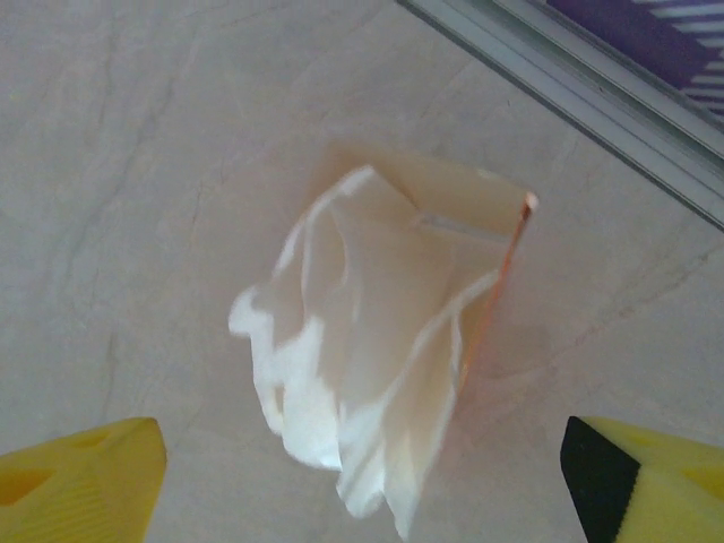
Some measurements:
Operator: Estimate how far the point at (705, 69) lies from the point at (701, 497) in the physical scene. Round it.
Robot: about 0.22 metres
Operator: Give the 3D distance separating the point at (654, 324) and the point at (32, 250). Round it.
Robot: about 0.34 metres
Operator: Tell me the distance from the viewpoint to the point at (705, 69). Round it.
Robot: about 0.20 metres
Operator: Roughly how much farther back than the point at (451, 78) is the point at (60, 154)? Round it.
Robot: about 0.05 metres
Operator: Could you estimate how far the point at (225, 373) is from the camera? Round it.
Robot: about 0.24 metres
